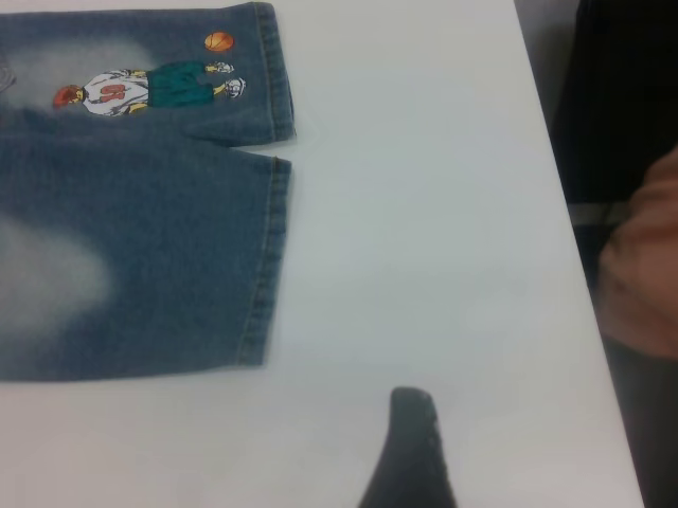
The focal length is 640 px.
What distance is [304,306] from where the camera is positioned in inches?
18.26

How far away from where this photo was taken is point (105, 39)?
64.5 centimetres

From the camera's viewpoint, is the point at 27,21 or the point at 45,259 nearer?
the point at 45,259

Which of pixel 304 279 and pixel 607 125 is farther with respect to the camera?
pixel 607 125

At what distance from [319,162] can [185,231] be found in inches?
4.94

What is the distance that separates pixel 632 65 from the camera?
0.752 meters

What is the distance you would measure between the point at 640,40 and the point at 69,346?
66.8 centimetres

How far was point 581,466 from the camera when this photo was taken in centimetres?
39.8

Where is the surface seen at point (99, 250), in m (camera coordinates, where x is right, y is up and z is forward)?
(-0.179, 0.007, 0.496)

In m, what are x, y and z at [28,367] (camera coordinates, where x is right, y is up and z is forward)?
(-0.208, -0.074, 0.445)

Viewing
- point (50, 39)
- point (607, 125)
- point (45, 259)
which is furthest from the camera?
point (607, 125)

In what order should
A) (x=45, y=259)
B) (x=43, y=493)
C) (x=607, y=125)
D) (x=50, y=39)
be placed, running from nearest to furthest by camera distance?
(x=43, y=493) → (x=45, y=259) → (x=50, y=39) → (x=607, y=125)

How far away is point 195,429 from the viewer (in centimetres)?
41.7

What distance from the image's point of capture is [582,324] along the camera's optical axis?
451 mm

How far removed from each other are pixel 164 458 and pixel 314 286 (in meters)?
0.155

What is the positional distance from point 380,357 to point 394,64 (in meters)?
0.306

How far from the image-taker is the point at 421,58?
61.5cm

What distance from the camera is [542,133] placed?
21.89 inches

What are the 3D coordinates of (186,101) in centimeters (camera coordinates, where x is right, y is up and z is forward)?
(-13.3, 14.5, 58.9)

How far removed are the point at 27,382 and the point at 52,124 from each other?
24.6 centimetres

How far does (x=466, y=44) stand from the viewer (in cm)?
62.5

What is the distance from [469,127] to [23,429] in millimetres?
414

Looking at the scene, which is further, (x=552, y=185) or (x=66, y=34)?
(x=66, y=34)
